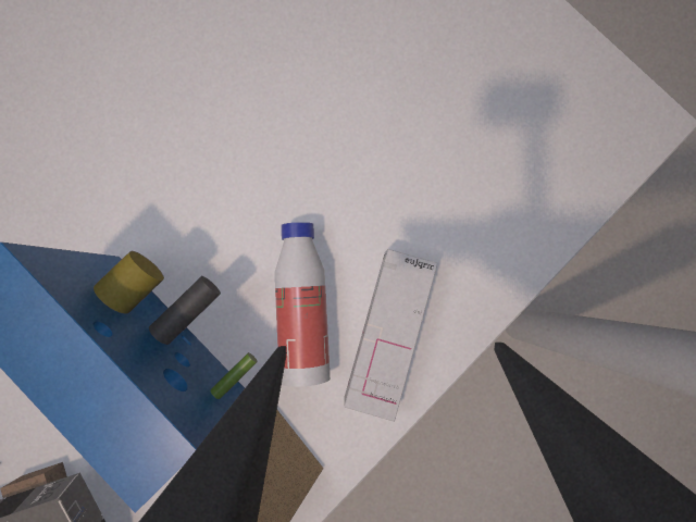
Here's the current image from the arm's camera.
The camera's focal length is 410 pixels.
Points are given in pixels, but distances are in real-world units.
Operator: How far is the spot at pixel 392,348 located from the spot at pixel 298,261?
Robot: Roughly 111 mm.
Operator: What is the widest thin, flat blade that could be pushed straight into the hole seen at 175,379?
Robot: Roughly 22 mm.
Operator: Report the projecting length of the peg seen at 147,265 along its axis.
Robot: Roughly 37 mm.
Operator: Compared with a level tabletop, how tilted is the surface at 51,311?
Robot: Roughly 0 degrees.
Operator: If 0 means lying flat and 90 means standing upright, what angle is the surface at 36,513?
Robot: Roughly 14 degrees.
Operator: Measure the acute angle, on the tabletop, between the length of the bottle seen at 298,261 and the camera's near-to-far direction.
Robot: Roughly 6 degrees.
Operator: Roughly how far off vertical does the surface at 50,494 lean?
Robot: Roughly 15 degrees.
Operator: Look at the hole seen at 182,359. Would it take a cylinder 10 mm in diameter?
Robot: Yes.
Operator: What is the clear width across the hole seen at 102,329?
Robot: Roughly 15 mm.
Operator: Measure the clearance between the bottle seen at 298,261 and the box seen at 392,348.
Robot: Roughly 18 mm.
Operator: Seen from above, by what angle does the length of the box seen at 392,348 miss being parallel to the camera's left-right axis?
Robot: Roughly 74 degrees.
